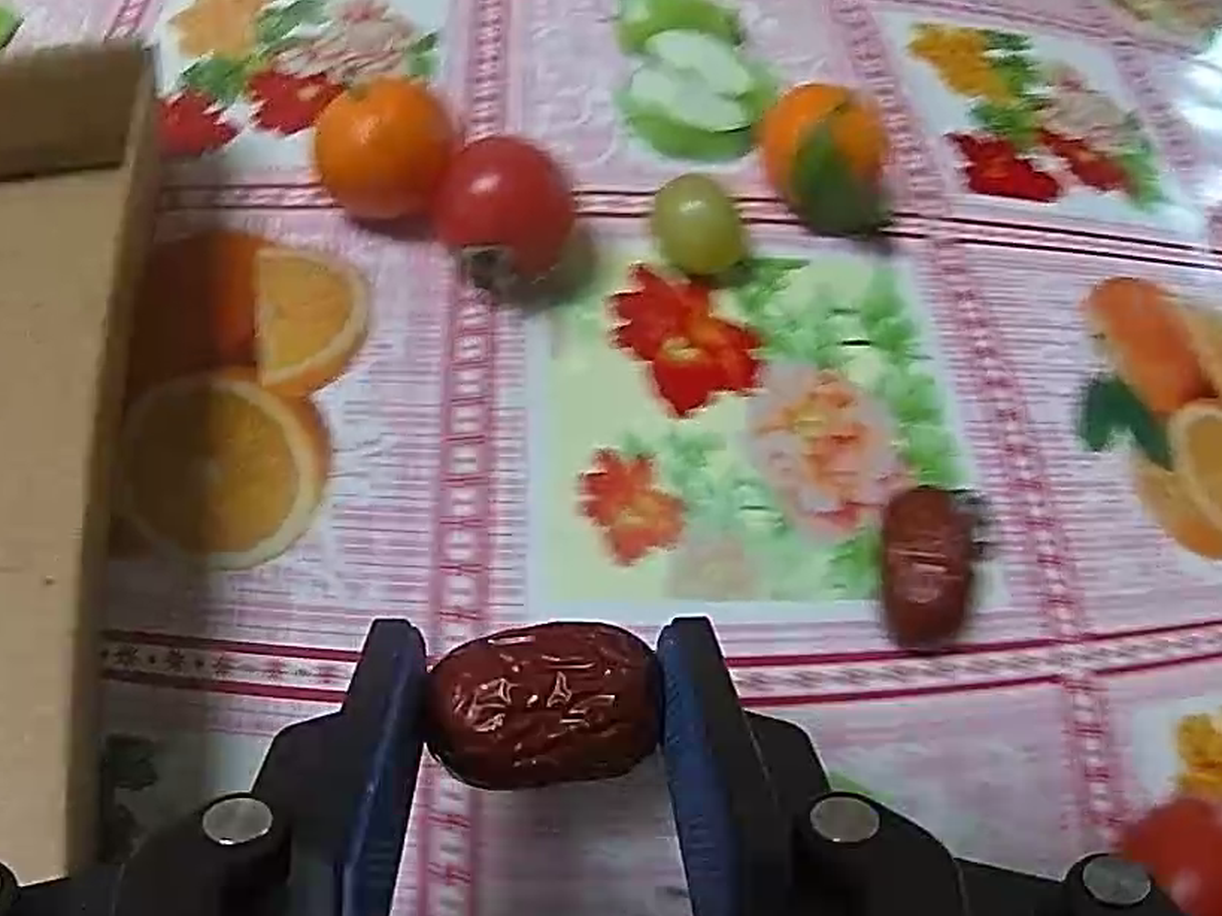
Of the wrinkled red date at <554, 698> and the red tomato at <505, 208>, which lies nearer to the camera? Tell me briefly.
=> That would be the wrinkled red date.
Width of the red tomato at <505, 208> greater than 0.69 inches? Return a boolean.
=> true
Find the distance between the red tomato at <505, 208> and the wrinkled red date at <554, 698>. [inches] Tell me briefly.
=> Roughly 4.4 inches.
